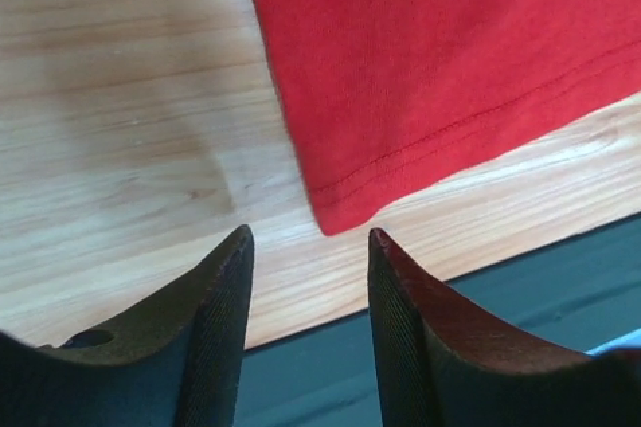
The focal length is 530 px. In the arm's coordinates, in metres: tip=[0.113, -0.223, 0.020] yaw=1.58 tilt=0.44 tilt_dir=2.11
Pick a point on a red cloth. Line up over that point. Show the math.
Red cloth: pixel (457, 0)
Spot straight below the gripper: (289, 209)
Error right in the picture: about 0.048 m
Error up in the picture: about 0.060 m
Picture right, in the arm's axes = (cos(yaw), sin(yaw)) = (cos(1.58), sin(1.58)) = (-0.009, 1.000)
Picture up, in the arm's axes = (-sin(yaw), cos(yaw)) = (-1.000, -0.009)
Move = error right * picture right + error up * picture up = 0.048 * (-0.009, 1.000) + 0.060 * (-1.000, -0.009) = (-0.060, 0.047) m
Goal = tip + move = (0.113, -0.223) + (-0.060, 0.047) = (0.053, -0.176) m
Distance to move = sqrt((-0.060)^2 + 0.047^2) = 0.076 m
Already lined up (within 0.02 m)? 0.076 >= 0.02, so no
